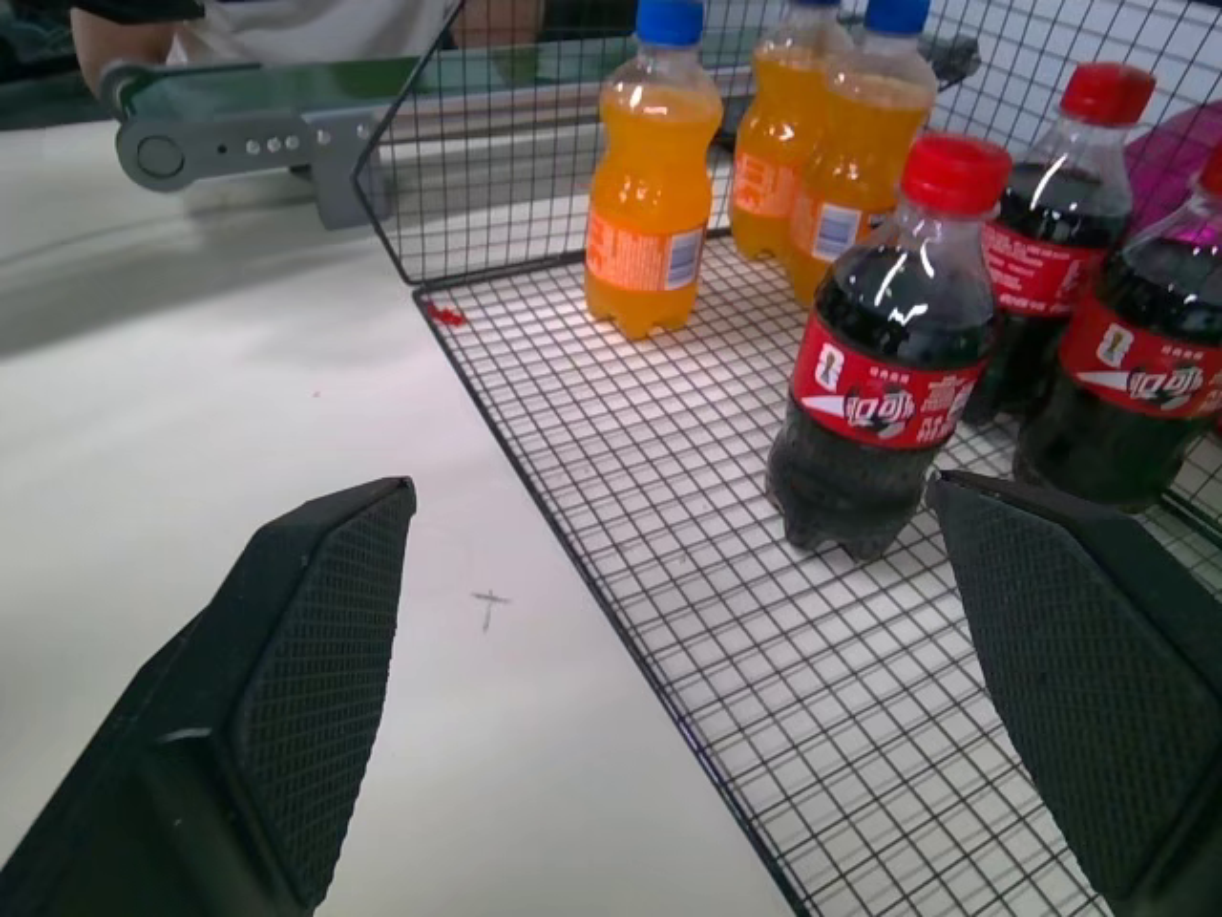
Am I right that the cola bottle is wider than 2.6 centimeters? Yes.
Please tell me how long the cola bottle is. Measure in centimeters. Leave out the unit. 14.6
